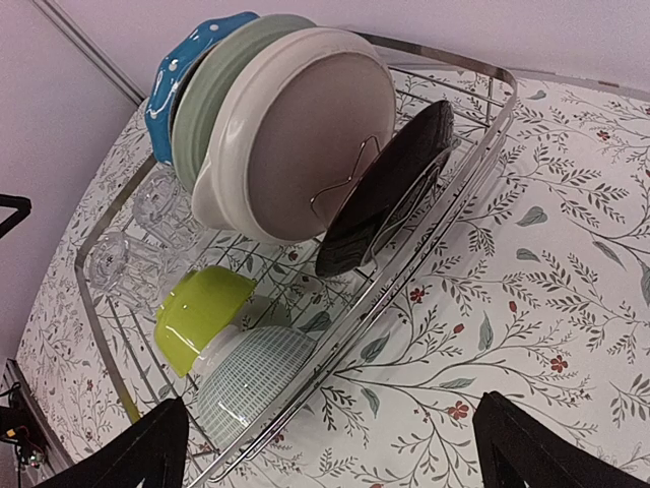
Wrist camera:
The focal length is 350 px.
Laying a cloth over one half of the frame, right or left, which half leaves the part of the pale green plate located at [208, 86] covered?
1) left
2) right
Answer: 1
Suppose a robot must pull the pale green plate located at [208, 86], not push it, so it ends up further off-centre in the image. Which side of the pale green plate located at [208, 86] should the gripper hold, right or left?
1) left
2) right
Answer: 1
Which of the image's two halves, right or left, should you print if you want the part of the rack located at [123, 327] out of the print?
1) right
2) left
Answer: 1
